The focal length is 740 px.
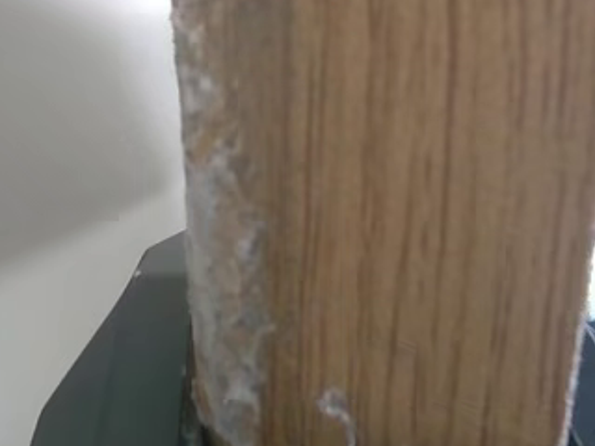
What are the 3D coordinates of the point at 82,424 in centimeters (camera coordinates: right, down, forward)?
(-1.9, 1.7, 6.3)

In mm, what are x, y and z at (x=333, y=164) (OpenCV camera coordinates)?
(3, -5, 57)

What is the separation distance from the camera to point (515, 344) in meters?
0.059

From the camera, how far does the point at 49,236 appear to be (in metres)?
0.145

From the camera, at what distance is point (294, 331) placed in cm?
5.8

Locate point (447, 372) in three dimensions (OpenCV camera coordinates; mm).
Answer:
(12, 12, 59)

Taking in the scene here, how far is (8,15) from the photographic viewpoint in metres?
0.144

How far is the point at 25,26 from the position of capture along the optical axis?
14.7cm

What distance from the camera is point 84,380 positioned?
0.220 feet

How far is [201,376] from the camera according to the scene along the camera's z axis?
62 mm

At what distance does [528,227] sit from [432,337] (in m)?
0.011

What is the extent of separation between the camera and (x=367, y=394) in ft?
0.194

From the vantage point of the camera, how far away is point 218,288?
0.191 ft
